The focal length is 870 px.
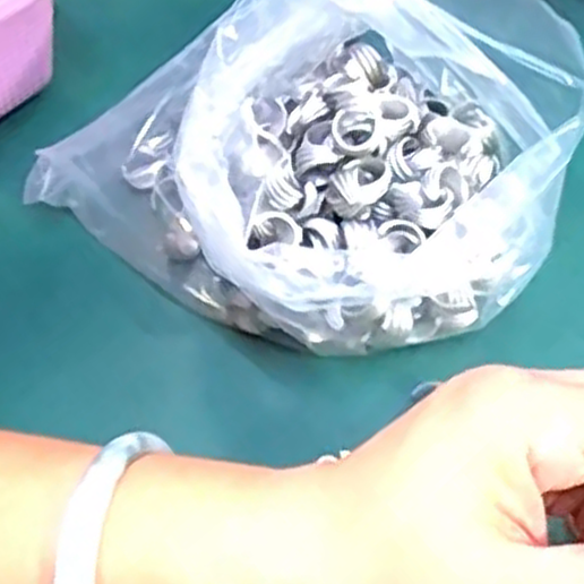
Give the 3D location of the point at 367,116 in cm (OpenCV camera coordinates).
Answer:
(2.9, -6.7, 33.0)

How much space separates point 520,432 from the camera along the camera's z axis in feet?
0.646

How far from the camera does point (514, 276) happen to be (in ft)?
1.113

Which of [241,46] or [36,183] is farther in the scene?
[36,183]

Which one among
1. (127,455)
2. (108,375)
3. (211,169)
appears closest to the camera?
(127,455)

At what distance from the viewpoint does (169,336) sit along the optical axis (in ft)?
1.162

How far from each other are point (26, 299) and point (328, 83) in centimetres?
15.7

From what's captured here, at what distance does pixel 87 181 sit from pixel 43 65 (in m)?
0.078

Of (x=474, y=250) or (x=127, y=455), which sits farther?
(x=474, y=250)

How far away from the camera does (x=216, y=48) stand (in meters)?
0.311

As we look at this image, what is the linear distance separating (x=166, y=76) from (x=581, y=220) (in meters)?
0.188

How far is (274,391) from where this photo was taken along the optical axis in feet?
1.133

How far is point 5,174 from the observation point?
40.3 centimetres

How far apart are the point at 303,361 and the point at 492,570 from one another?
0.165 metres

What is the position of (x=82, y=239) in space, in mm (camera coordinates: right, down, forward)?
(-92, -23, 377)

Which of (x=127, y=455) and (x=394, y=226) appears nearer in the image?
(x=127, y=455)

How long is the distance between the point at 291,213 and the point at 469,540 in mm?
161

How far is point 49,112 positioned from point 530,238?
0.800ft

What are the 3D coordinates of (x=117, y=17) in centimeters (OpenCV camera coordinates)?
(-9.7, -15.3, 47.3)

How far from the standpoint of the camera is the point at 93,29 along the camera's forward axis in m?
0.464

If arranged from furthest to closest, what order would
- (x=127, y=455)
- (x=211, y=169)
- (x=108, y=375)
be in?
(x=108, y=375)
(x=211, y=169)
(x=127, y=455)

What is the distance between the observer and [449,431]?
0.203 meters

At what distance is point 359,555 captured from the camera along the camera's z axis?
200mm
